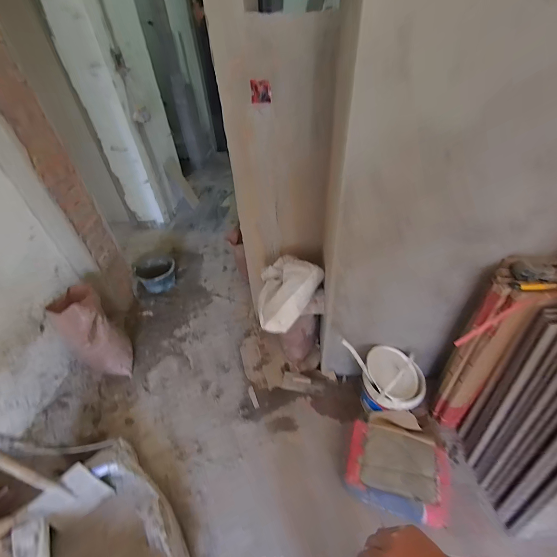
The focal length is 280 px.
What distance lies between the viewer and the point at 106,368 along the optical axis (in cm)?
145.4

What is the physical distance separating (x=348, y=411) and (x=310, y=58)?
1.424 metres

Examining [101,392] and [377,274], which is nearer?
[377,274]

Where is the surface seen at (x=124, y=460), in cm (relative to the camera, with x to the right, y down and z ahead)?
(-62.5, 74.6, 114.2)

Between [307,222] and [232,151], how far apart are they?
1.407 ft

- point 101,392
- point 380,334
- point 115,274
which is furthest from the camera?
point 115,274

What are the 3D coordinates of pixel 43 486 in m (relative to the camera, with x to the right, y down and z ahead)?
(-0.809, 0.720, 0.970)

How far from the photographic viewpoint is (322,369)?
57.90 inches

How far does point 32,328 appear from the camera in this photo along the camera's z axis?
136.8 cm

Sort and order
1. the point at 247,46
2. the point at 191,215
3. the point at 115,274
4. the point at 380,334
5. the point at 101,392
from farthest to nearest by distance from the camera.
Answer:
the point at 191,215 > the point at 115,274 > the point at 101,392 > the point at 380,334 > the point at 247,46

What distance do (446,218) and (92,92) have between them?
2.304 m

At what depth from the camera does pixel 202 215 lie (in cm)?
254.3

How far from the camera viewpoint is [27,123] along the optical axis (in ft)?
4.032

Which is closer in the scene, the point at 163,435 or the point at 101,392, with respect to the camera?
the point at 163,435

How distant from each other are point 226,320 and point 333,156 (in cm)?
113.7

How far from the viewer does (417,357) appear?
1.191 meters

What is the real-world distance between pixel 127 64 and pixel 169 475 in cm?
239.3

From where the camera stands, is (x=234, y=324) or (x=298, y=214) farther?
(x=234, y=324)

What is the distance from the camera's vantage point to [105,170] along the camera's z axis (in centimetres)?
221.7

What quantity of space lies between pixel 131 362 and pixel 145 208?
135.3 cm

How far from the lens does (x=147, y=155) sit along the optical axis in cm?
217.4

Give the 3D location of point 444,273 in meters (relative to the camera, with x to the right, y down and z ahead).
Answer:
(0.602, -0.016, 1.006)

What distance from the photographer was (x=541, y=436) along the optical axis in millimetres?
903
